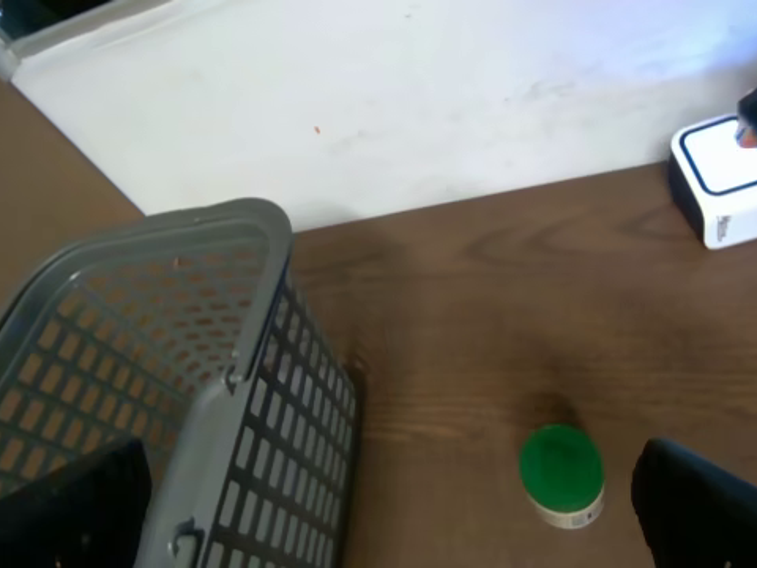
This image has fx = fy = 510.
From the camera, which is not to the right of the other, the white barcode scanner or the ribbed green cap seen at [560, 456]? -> the ribbed green cap
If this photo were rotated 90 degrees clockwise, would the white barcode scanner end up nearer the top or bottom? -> bottom
